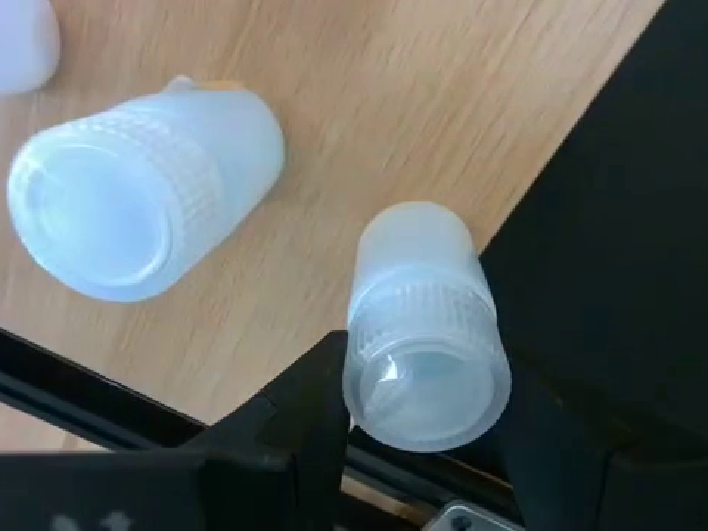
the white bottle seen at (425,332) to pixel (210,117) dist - 61 mm.
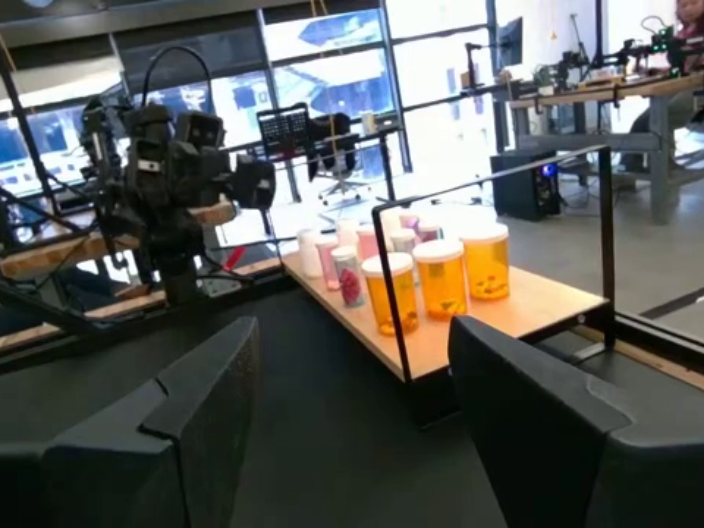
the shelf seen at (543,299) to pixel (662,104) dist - 3184 mm.
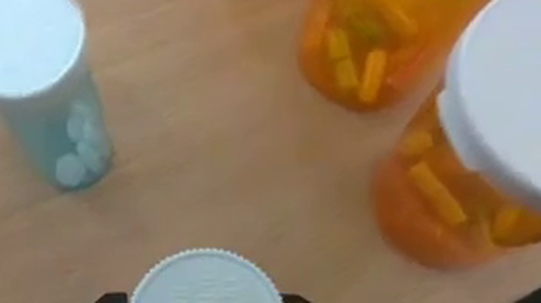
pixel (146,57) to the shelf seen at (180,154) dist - 33 mm.
